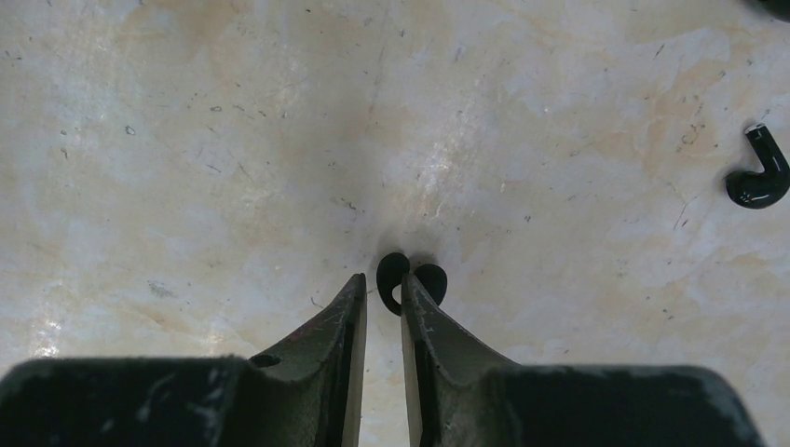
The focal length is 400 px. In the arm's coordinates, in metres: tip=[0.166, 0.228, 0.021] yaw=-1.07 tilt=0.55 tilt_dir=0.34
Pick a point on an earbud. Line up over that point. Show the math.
Earbud: pixel (755, 188)
Spot straight below the gripper: (383, 276)
Gap right in the picture ≈ 0.140 m
Gap up in the picture ≈ 0.034 m
Picture right, in the arm's axes = (cos(yaw), sin(yaw)) = (cos(-1.07), sin(-1.07)) = (0.480, -0.877)
Picture up, in the arm's axes = (-sin(yaw), cos(yaw)) = (0.877, 0.480)
Move = gap right · picture right + gap up · picture up = 0.140 · (0.480, -0.877) + 0.034 · (0.877, 0.480) = (0.097, -0.106) m
New position = tip + move = (0.166, 0.228) + (0.097, -0.106) = (0.263, 0.122) m
Distance to move = √(0.097² + (-0.106)²) = 0.144 m
Lined up before the move (within 0.02 m)? 0.144 ≥ 0.02, so no
